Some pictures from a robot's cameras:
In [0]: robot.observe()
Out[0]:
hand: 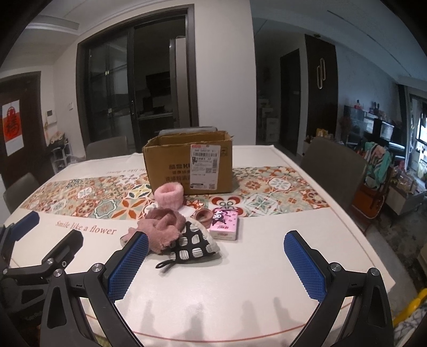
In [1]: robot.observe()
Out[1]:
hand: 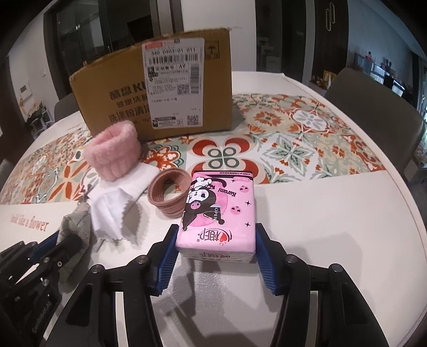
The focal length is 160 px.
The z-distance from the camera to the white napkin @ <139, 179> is 7.0 inches.
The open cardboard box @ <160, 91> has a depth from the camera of 6.9 inches.
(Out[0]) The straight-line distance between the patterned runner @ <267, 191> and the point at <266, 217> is 4.7 inches.
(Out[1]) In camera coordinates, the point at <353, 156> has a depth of 7.5 inches.
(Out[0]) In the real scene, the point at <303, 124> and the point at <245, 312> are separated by 113.0 inches, point to point.
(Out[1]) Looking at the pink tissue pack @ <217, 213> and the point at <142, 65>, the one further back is the point at <142, 65>.
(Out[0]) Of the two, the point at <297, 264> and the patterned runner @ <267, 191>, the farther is the patterned runner @ <267, 191>.
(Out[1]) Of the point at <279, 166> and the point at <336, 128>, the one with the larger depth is the point at <336, 128>.
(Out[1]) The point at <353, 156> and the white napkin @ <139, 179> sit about 12.1 inches from each other.
